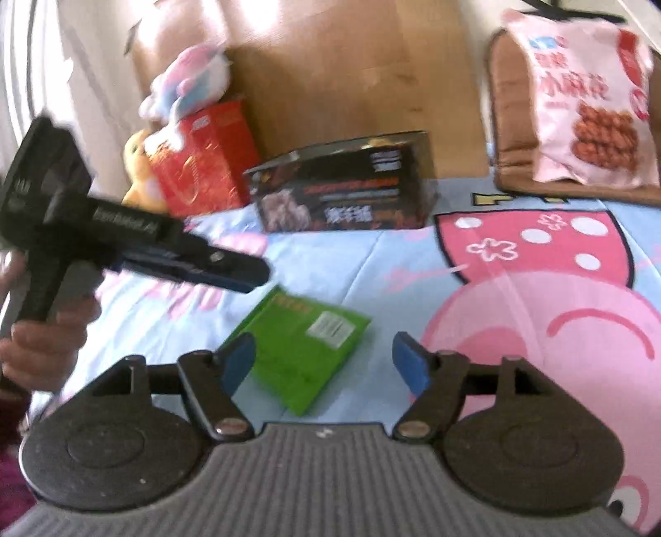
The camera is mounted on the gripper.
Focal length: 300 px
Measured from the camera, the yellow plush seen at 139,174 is 0.583 metres away.
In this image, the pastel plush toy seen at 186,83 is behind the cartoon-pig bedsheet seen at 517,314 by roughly 0.251 metres.
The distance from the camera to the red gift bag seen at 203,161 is 0.507 metres.
